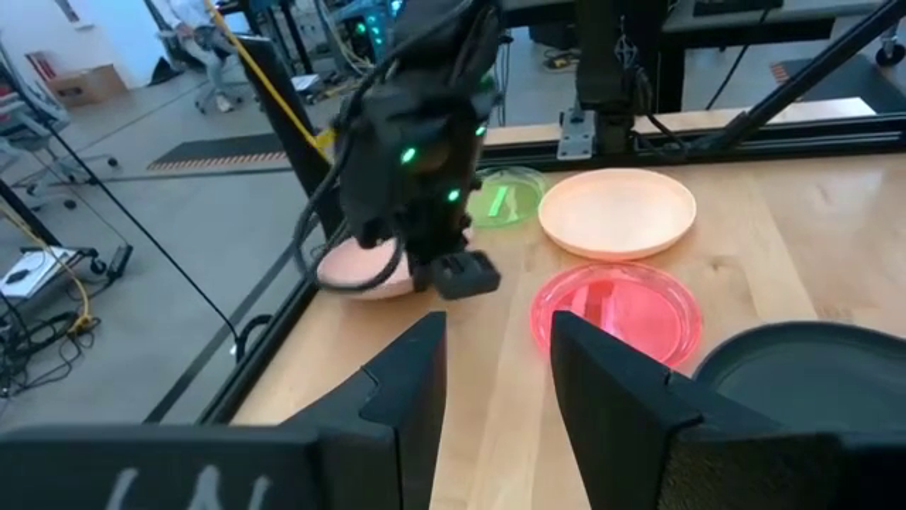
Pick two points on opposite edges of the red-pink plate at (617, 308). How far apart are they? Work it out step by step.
Actual size ≈ 16.1 cm
Edge pixels: (532, 305), (701, 319)
Apparent size = √((701 - 532)² + (319 - 305)²) = 170 px
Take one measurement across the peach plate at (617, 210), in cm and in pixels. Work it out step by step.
Actual size ≈ 18.6 cm
Edge pixels: (538, 215), (695, 215)
Apparent size = 695 - 538 = 157 px
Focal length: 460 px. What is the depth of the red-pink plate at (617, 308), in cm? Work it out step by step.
Distance = focal length · actual size / apparent size = 460 · 16.1 / 170 = 43.6 cm
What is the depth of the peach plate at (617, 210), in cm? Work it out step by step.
Distance = focal length · actual size / apparent size = 460 · 18.6 / 157 = 54.5 cm
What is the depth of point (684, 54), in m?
0.982
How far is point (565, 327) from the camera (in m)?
0.096
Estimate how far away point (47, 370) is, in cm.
193.3
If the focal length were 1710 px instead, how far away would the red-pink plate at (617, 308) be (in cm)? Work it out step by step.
Distance = focal length · actual size / apparent size = 1710 · 16.1 / 170 = 161.9 cm
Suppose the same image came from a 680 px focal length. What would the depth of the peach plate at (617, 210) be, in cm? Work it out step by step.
Distance = focal length · actual size / apparent size = 680 · 18.6 / 157 = 80.6 cm
